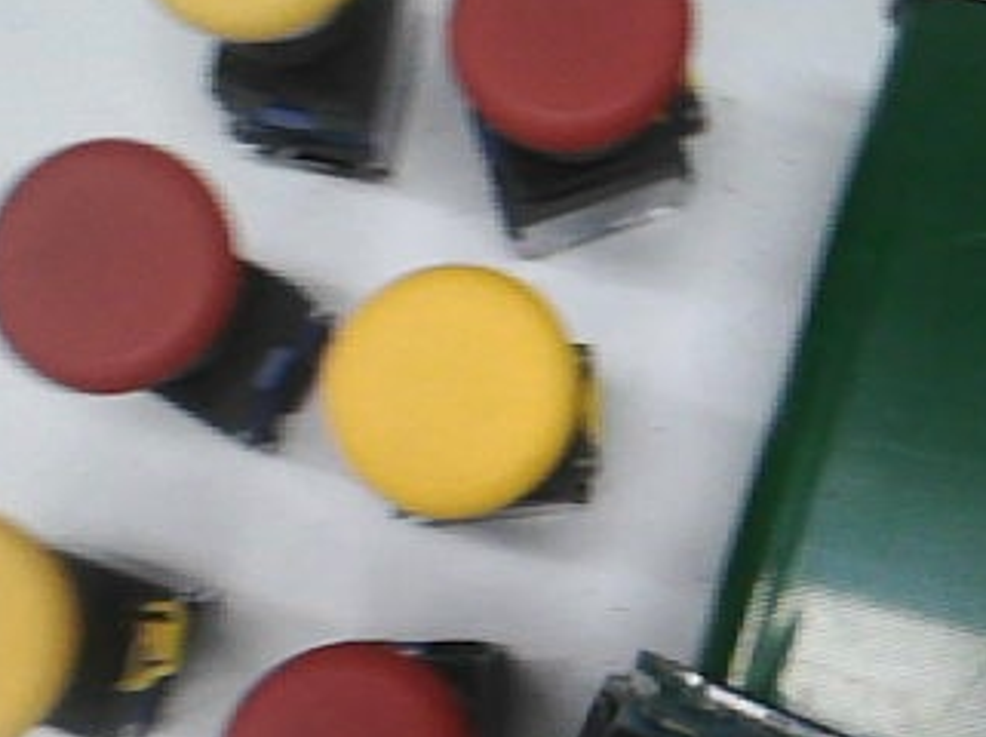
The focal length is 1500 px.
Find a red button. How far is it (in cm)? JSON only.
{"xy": [109, 256], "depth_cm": 22.6}
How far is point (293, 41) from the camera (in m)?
0.243
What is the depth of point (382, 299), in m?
0.226
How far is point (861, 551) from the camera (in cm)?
23.0
